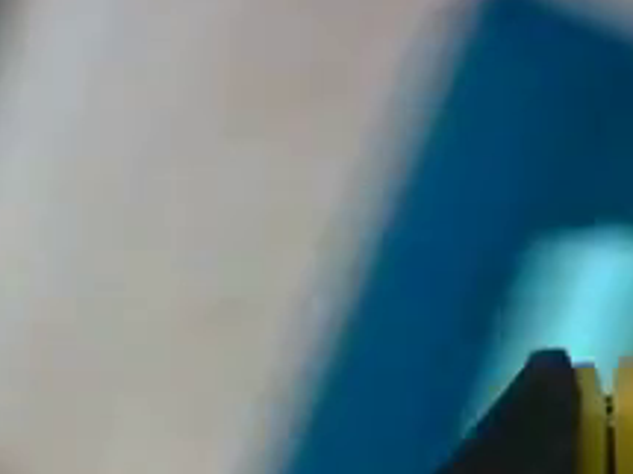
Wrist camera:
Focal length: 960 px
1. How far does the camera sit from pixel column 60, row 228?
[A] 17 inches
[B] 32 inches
A
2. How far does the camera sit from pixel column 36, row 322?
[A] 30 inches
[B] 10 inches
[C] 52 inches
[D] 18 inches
D
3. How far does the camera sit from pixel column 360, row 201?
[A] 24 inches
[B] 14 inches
B
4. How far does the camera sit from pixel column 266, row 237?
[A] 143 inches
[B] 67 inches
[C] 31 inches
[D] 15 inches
D
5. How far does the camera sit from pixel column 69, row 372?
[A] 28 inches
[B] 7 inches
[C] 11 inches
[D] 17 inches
D
